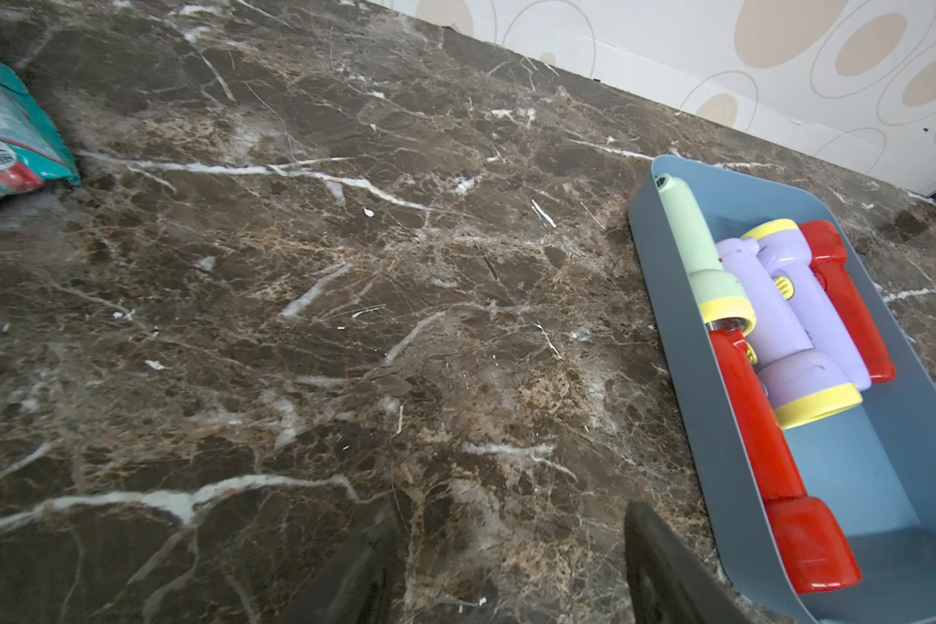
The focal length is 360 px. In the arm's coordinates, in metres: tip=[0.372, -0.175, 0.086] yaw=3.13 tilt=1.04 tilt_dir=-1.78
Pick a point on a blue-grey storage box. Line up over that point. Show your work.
Blue-grey storage box: pixel (887, 461)
Going straight down, the gripper lands at: (457, 536)
Gap right in the picture ≈ 0.302 m
Gap up in the picture ≈ 0.043 m
Picture right, in the arm's axes = (cos(yaw), sin(yaw)) = (cos(3.13), sin(3.13)) = (-1.000, 0.012)
Picture up, in the arm's axes = (-sin(yaw), cos(yaw)) = (-0.012, -1.000)
Move = gap right · picture right + gap up · picture up = 0.302 · (-1.000, 0.012) + 0.043 · (-0.012, -1.000) = (-0.303, -0.039) m
Target = tip + move = (0.372, -0.175) + (-0.303, -0.039) = (0.069, -0.214) m
Length of the move = √((-0.303)² + (-0.039)²) = 0.305 m
Lined up to begin with (within 0.02 m)? 0.305 ≥ 0.02, so no
